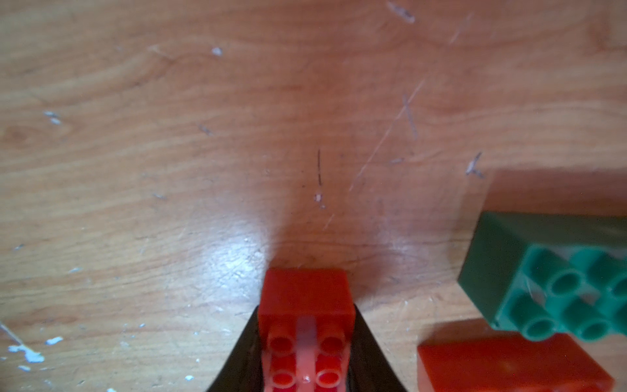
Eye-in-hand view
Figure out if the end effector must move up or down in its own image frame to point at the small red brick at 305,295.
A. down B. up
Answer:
B
